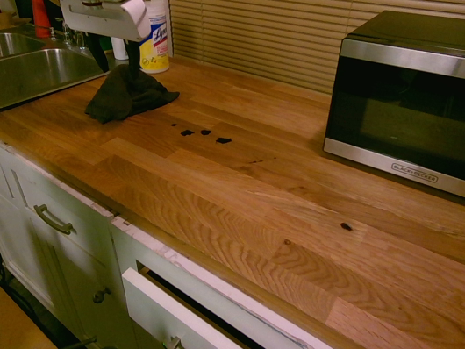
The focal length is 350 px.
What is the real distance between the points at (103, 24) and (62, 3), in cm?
10.3
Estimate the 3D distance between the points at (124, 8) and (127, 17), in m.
0.02
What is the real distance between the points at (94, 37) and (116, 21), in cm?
10.2
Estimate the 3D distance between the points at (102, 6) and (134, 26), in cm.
7.7
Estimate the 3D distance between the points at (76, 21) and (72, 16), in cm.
1.3
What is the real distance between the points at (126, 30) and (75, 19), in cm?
13.5
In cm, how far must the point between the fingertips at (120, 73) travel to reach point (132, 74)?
4.8
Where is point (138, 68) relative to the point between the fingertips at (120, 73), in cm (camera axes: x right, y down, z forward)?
4.5, -0.4, -2.8
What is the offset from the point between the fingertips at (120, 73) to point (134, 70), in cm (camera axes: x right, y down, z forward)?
4.0, 0.1, -3.7
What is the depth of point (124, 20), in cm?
64.2
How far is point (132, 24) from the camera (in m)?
0.63
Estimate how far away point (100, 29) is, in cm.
68.6
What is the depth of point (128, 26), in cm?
64.5
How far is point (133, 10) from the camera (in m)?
0.62
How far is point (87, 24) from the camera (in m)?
0.69
